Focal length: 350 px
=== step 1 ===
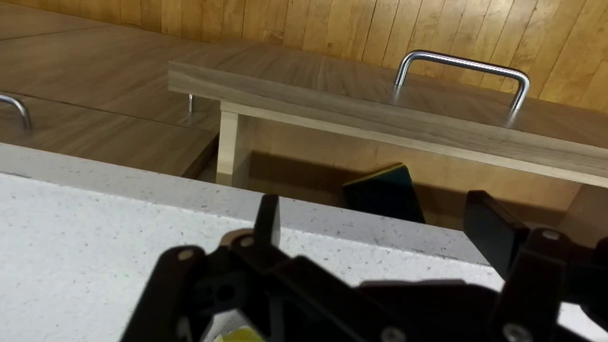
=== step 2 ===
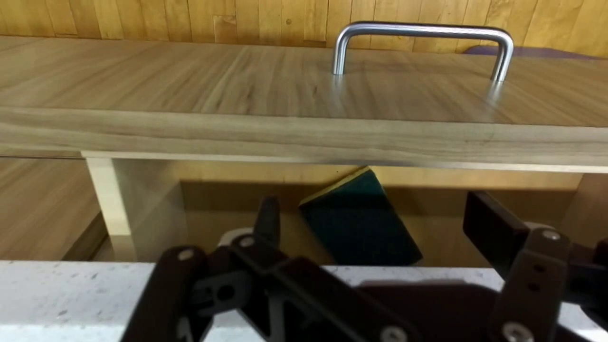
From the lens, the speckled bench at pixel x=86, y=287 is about 0.162 m away.
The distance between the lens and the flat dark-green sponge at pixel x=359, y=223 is 0.289 m.
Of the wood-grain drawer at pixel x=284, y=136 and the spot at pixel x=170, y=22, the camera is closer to the wood-grain drawer at pixel x=284, y=136.
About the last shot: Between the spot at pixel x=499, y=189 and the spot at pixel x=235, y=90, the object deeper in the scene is the spot at pixel x=499, y=189.
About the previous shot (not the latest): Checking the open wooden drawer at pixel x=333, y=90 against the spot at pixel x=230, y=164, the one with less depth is the open wooden drawer at pixel x=333, y=90.
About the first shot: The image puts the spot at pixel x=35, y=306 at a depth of 0.263 m.
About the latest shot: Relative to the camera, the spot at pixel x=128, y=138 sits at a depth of 0.154 m.
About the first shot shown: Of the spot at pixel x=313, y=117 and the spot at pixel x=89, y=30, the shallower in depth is the spot at pixel x=313, y=117.
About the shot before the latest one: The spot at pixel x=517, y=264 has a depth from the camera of 0.092 m.
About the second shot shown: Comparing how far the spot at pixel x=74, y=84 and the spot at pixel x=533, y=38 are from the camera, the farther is the spot at pixel x=533, y=38.
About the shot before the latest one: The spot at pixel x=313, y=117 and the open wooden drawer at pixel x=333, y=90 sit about 0.022 m from each other.
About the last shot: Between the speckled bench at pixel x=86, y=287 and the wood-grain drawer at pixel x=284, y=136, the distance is 0.117 m.
